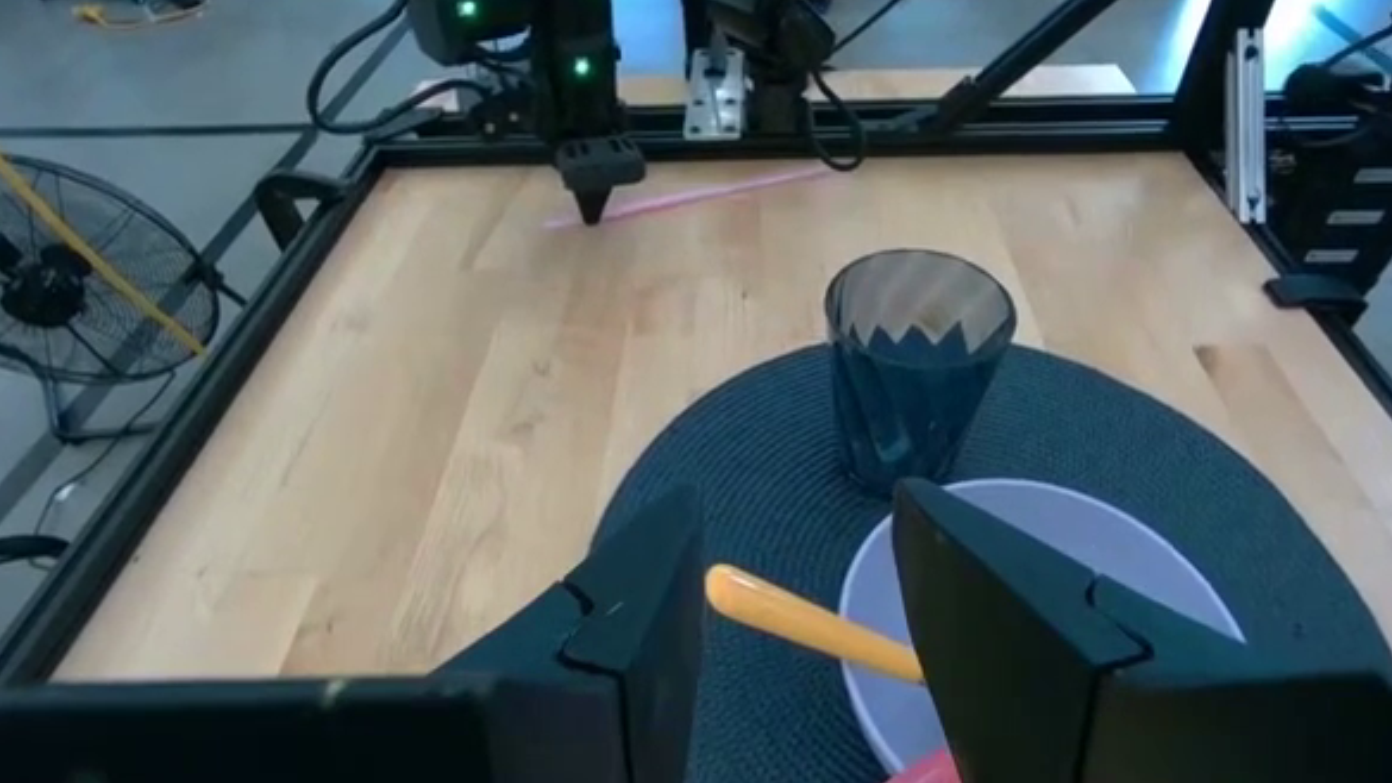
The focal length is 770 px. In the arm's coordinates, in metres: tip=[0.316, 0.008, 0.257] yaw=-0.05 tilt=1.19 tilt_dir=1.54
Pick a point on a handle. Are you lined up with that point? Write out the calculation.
Handle: at (755, 603)
Spot straight below the gripper: below the image
Offset right in the image: about -0.004 m
Offset up in the image: about 0.069 m
Image right, in the arm's axes = (cos(yaw), sin(yaw)) = (cos(-0.05), sin(-0.05)) = (0.999, -0.050)
Image up, in the arm's axes = (-sin(yaw), cos(yaw)) = (0.050, 0.999)
Move = offset right * image right + offset up * image up = -0.004 * (0.999, -0.050) + 0.069 * (0.050, 0.999) = (-0.001, 0.069) m
Goal = tip + move = (0.316, 0.008) + (-0.001, 0.069) = (0.315, 0.077) m
Distance to move = sqrt((-0.001)^2 + 0.069^2) = 0.069 m
Lined up (within 0.02 m)? 0.069 >= 0.02, so no
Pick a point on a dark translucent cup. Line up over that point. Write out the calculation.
Dark translucent cup: at (919, 308)
Spot straight below the gripper: below the image
Offset right in the image: about 0.087 m
Offset up in the image: about 0.259 m
Image right, in the arm's axes = (cos(yaw), sin(yaw)) = (cos(-0.05), sin(-0.05)) = (0.999, -0.050)
Image up, in the arm's axes = (-sin(yaw), cos(yaw)) = (0.050, 0.999)
Move = offset right * image right + offset up * image up = 0.087 * (0.999, -0.050) + 0.259 * (0.050, 0.999) = (0.100, 0.254) m
Goal = tip + move = (0.316, 0.008) + (0.100, 0.254) = (0.416, 0.262) m
Distance to move = sqrt(0.100^2 + 0.254^2) = 0.273 m
Lined up already (within 0.02 m)? 0.273 >= 0.02, so no
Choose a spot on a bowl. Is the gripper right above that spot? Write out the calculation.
Bowl: at (1062, 517)
Spot straight below the gripper: below the image
Offset right in the image: about 0.130 m
Offset up in the image: about 0.138 m
Image right, in the arm's axes = (cos(yaw), sin(yaw)) = (cos(-0.05), sin(-0.05)) = (0.999, -0.050)
Image up, in the arm's axes = (-sin(yaw), cos(yaw)) = (0.050, 0.999)
Move = offset right * image right + offset up * image up = 0.130 * (0.999, -0.050) + 0.138 * (0.050, 0.999) = (0.137, 0.131) m
Goal = tip + move = (0.316, 0.008) + (0.137, 0.131) = (0.453, 0.139) m
Distance to move = sqrt(0.137^2 + 0.131^2) = 0.190 m
Lined up (within 0.02 m)? 0.190 >= 0.02, so no
